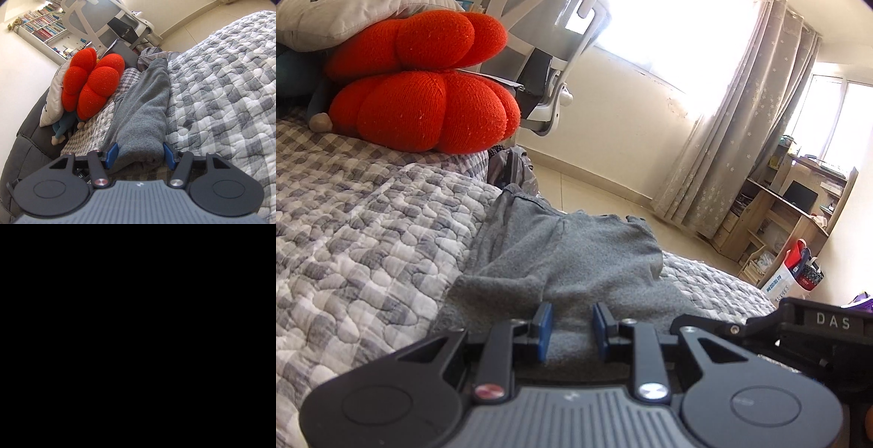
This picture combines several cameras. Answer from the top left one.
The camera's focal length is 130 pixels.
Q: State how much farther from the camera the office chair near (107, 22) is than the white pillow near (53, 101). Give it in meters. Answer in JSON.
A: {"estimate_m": 0.237}
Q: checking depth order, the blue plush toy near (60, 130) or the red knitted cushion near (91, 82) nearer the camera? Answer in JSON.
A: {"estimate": "red knitted cushion"}
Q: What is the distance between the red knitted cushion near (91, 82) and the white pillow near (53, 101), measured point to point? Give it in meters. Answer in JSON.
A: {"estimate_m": 0.237}
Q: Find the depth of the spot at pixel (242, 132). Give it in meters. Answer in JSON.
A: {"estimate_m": 0.087}
